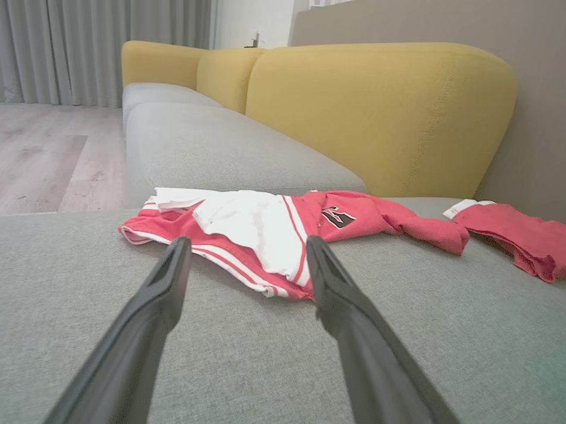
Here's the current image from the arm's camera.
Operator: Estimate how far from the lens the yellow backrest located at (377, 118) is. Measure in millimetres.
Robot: 792 mm
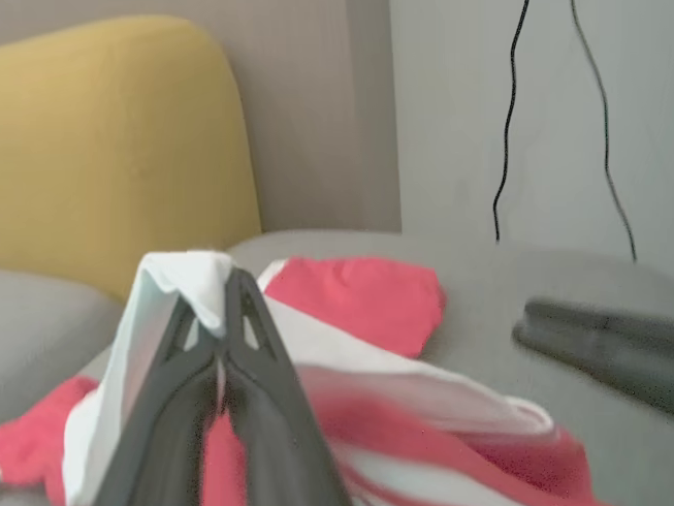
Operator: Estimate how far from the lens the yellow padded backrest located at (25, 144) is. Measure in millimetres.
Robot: 652 mm
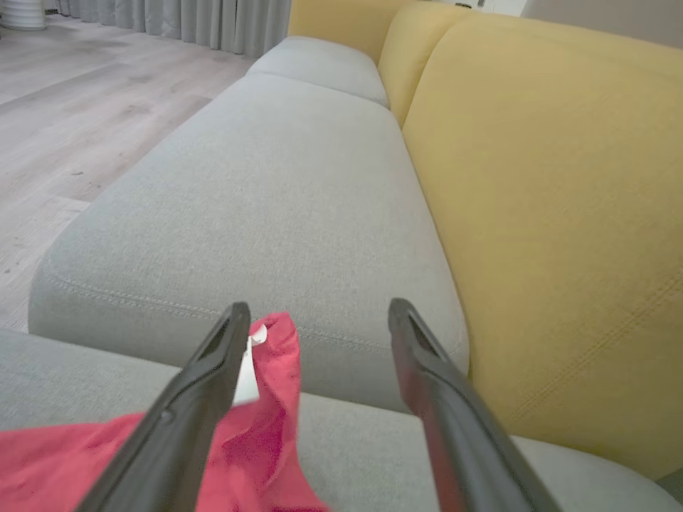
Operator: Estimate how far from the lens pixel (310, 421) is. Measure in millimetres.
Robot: 275 mm
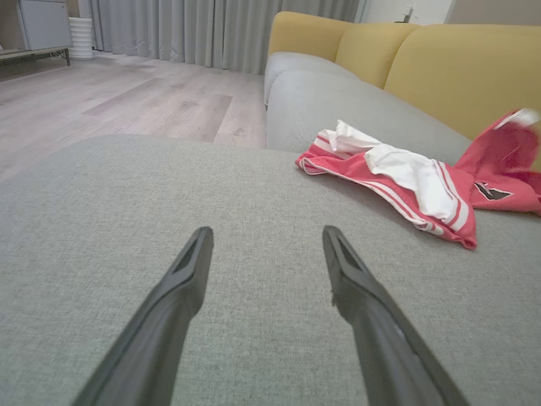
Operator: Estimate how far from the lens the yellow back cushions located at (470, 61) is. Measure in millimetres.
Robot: 919 mm
